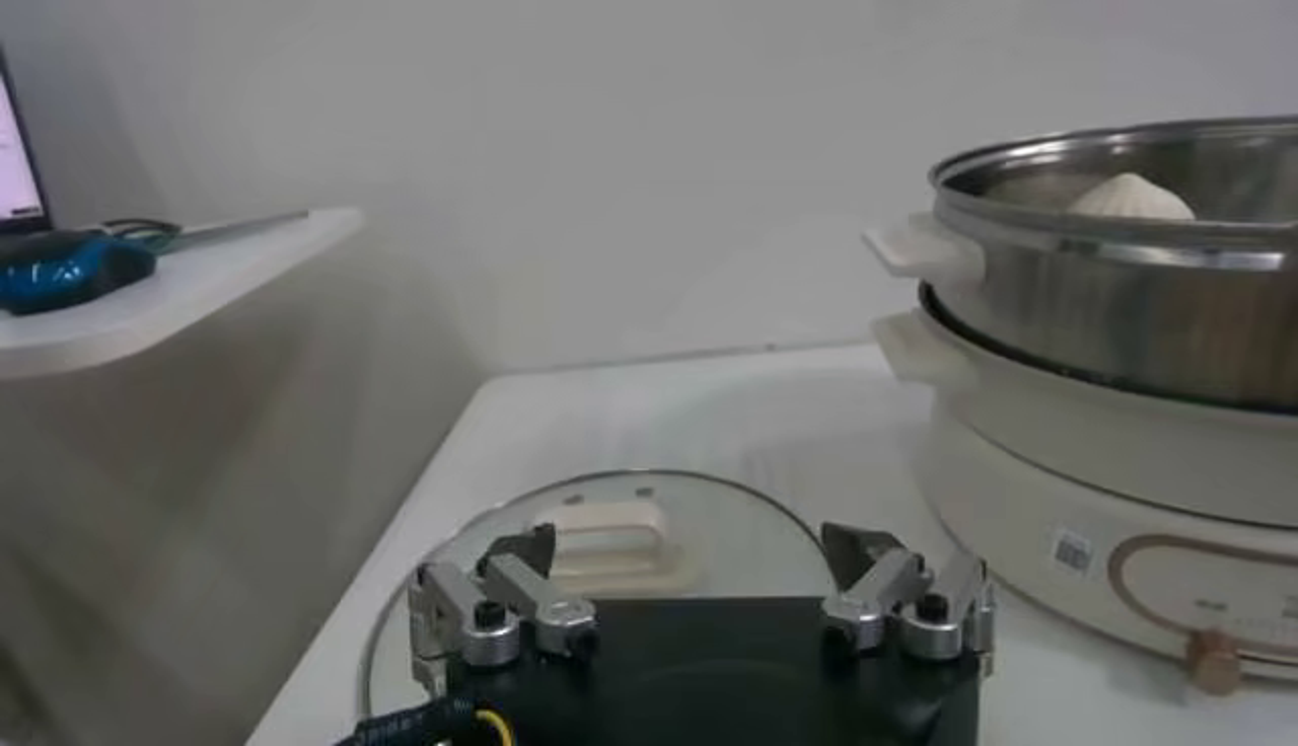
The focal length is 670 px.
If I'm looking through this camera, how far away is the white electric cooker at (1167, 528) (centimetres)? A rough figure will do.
That's 29 cm.
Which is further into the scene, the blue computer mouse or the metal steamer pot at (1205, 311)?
The blue computer mouse is farther.
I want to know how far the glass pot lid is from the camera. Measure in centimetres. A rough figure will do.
38 cm or so.
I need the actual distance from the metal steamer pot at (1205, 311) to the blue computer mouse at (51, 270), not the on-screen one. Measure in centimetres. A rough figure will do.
Around 56 cm.
